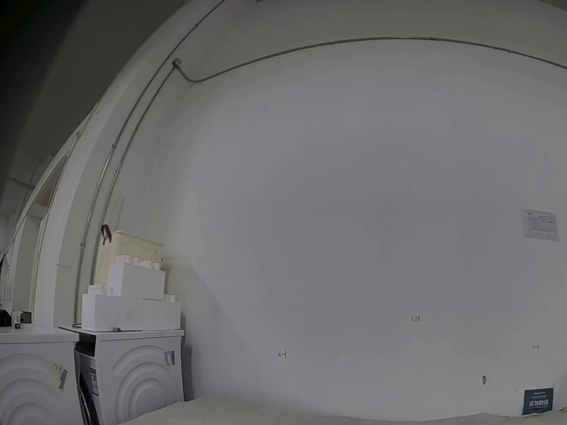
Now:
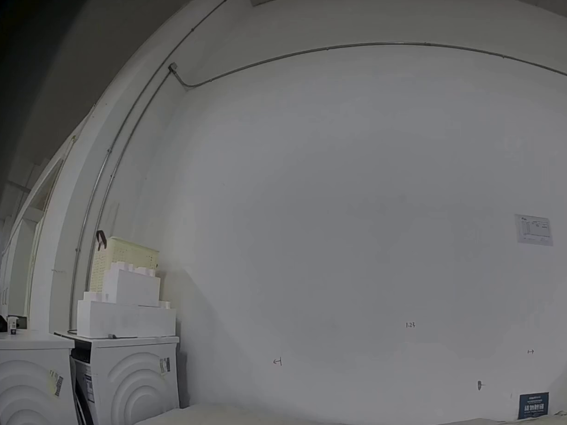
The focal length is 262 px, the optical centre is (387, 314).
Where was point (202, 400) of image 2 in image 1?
[206, 393]
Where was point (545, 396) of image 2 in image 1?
[549, 391]
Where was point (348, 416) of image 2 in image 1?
[352, 409]
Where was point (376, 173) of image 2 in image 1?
[382, 166]
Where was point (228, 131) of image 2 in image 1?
[233, 125]
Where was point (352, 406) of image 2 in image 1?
[356, 399]
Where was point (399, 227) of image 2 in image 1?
[404, 220]
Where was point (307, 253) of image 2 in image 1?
[313, 247]
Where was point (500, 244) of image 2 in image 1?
[506, 238]
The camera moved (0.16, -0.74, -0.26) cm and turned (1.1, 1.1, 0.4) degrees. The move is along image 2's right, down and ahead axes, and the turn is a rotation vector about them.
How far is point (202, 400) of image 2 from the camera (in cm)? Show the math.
In image 1: (206, 393)
Lens distortion: too large to triangulate
Depth ≈ 120.6 cm
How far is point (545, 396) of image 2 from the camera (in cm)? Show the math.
In image 1: (549, 391)
Lens distortion: too large to triangulate
Depth ≈ 114.8 cm
